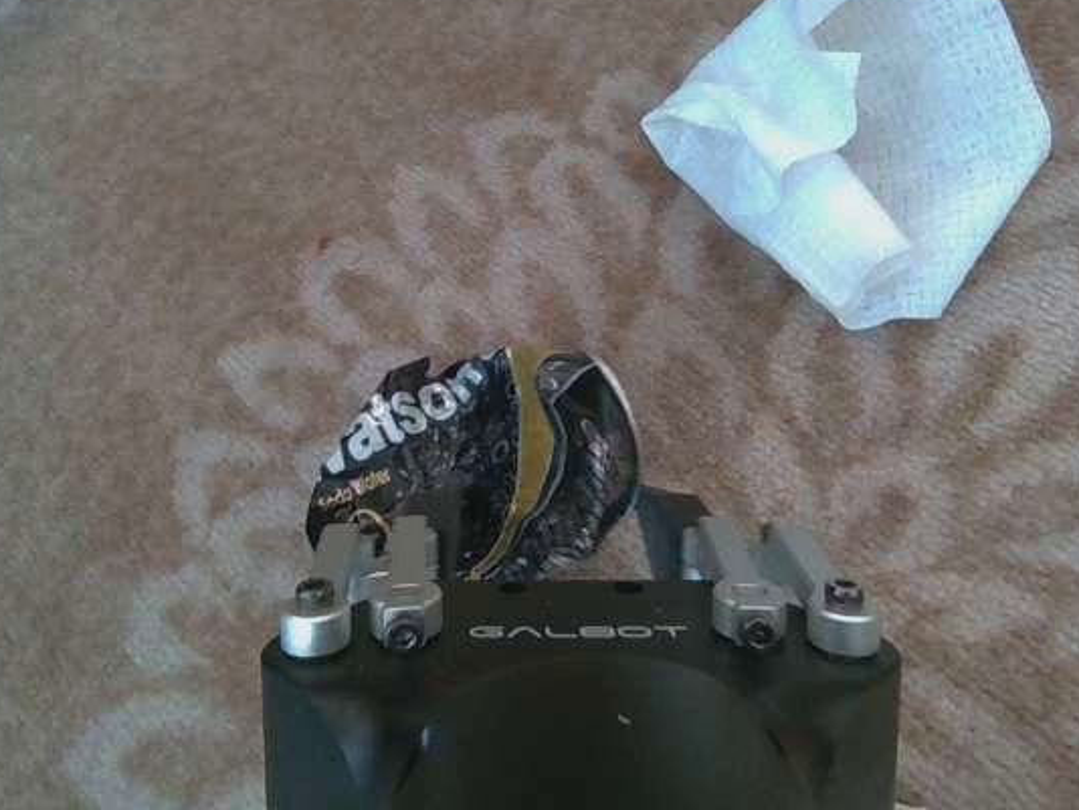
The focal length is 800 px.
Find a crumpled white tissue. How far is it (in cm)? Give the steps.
Pixel: (865, 166)
Endpoints: (760, 247), (1003, 4)
Span in pixels = sqrt((1003 - 760)^2 + (247 - 4)^2) = 344 px
Physical span ≈ 10.3 cm
Distance = focal length * physical span / span in pixels = 800 * 10.3 / 344 = 24.0 cm
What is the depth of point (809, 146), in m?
0.24
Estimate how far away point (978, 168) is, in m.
0.24
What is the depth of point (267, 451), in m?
0.28
